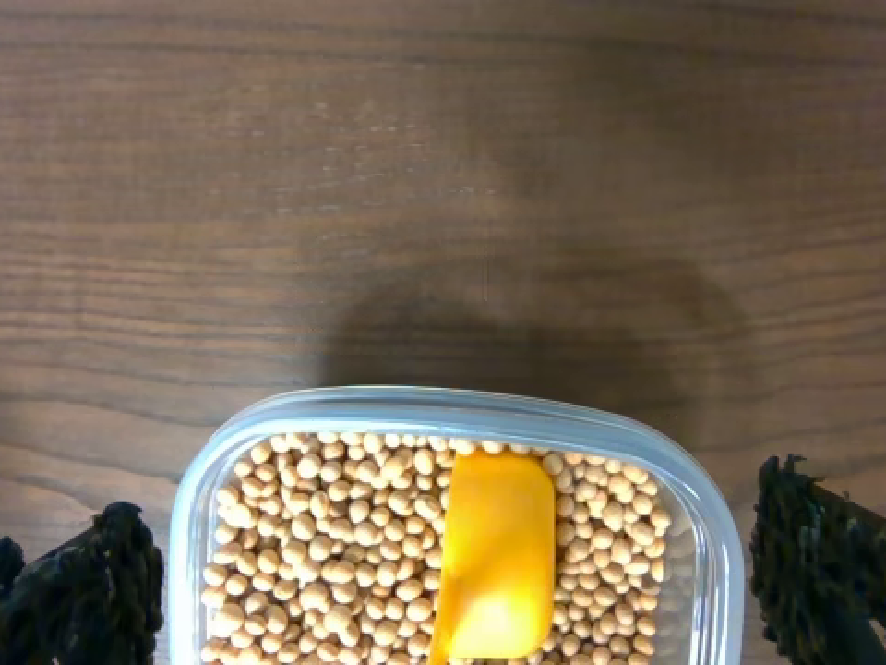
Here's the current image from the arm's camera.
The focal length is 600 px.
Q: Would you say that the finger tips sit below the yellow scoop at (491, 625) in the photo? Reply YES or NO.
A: NO
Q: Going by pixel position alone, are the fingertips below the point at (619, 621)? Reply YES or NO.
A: NO
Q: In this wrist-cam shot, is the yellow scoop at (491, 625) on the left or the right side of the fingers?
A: right
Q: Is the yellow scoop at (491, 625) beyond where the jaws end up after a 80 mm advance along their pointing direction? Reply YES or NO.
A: NO
